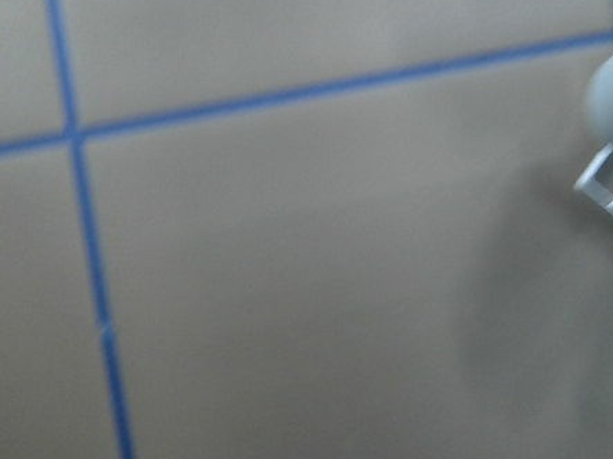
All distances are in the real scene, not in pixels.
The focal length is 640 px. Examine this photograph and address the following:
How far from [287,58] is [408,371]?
9.31 inches

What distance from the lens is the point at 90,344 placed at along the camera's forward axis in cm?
44.6

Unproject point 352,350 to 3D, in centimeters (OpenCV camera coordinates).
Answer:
(3.2, 8.4, 44.7)

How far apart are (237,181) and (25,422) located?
0.215 meters

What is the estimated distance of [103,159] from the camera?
45.4cm

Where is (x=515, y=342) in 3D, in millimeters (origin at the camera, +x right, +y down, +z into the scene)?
(148, 80, 448)

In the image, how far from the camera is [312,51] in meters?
0.458

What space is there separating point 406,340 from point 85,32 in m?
0.311

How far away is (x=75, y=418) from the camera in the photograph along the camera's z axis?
1.455 feet

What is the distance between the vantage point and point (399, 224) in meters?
0.452

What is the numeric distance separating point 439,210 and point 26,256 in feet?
0.938

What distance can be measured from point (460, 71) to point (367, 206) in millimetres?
120

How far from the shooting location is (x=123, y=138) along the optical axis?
454 mm

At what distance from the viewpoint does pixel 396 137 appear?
455 millimetres

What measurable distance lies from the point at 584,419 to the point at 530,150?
0.642 ft

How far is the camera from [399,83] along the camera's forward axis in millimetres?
457

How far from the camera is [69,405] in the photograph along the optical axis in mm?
444

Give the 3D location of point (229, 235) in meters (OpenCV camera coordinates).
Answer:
(-0.054, 0.004, 0.451)
